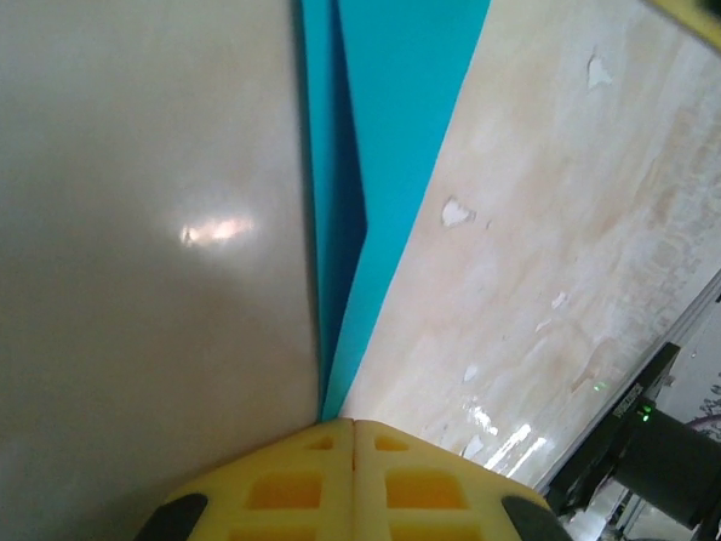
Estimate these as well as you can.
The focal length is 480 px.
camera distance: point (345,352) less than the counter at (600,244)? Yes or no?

yes

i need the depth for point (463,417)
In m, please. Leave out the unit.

0.140

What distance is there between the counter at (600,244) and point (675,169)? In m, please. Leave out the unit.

0.061

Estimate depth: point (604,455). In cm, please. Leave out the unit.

33.8

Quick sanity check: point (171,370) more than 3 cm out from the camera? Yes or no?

yes

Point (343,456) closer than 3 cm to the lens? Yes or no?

no

